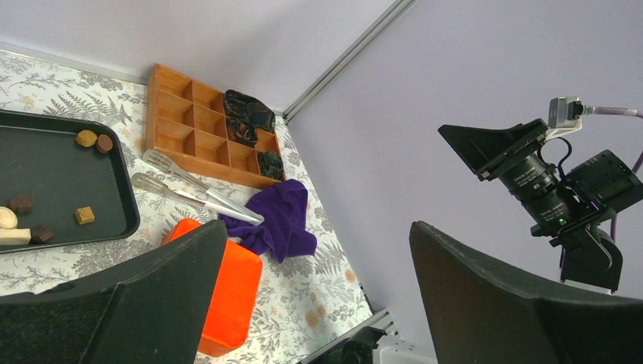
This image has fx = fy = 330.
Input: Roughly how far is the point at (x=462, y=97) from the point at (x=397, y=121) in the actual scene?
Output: 18.5 centimeters
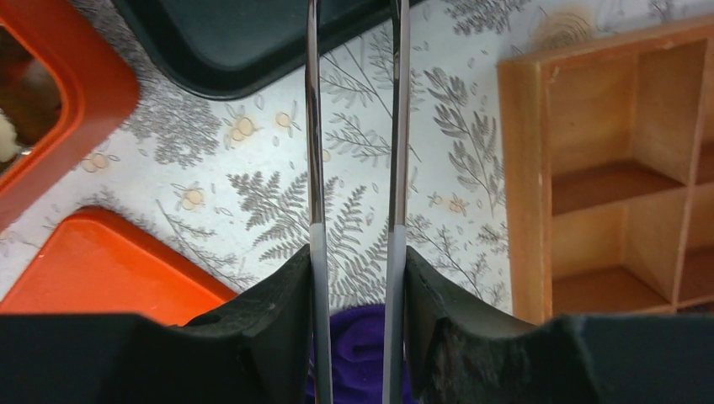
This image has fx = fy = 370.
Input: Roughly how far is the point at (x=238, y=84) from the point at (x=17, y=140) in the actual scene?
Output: 10.8 centimeters
